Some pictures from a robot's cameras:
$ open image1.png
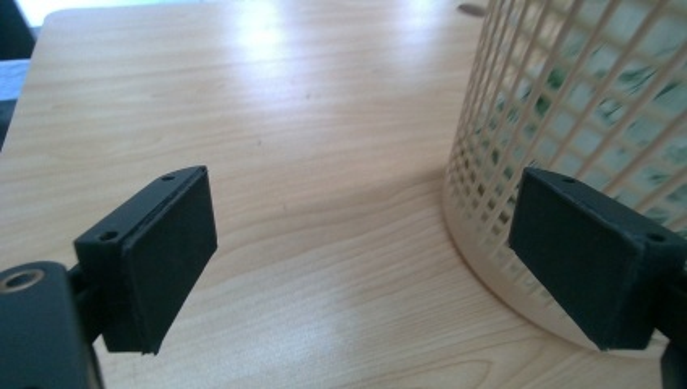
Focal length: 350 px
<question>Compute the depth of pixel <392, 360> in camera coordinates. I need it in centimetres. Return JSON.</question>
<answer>{"answer_cm": 18.9}</answer>
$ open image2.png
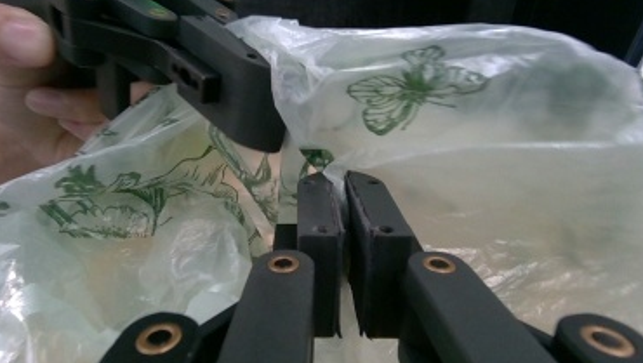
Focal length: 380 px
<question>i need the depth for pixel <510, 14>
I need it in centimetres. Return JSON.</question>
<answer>{"answer_cm": 137.0}</answer>
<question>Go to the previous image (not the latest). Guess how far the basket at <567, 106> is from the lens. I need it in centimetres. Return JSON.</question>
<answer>{"answer_cm": 14.1}</answer>
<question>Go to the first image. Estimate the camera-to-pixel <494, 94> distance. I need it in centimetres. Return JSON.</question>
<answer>{"answer_cm": 17.2}</answer>
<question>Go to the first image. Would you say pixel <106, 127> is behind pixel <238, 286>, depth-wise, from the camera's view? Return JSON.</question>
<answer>{"answer": true}</answer>
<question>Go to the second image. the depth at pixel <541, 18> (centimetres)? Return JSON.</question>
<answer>{"answer_cm": 132.3}</answer>
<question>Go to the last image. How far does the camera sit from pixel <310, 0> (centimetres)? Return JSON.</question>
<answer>{"answer_cm": 113.6}</answer>
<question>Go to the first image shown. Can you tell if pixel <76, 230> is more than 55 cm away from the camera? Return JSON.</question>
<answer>{"answer": false}</answer>
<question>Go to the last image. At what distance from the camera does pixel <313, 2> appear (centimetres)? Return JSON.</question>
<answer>{"answer_cm": 114.3}</answer>
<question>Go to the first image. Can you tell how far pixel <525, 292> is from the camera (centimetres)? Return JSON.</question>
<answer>{"answer_cm": 19.8}</answer>
